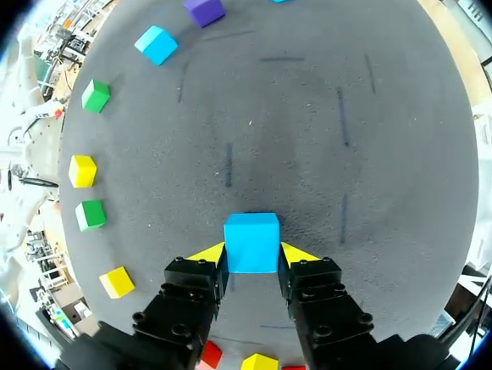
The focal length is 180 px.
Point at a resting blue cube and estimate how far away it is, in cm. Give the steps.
Position in the image: (252, 232)
Endpoints: (225, 243), (279, 243)
Size in the image = 279 - 225 = 54 px
Actual size ≈ 2.8 cm
Distance = focal length × actual size / size in the image = 180 × 2.8 / 54 = 9.3 cm
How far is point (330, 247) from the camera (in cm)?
11.4
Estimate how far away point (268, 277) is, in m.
0.122
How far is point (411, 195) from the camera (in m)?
0.103
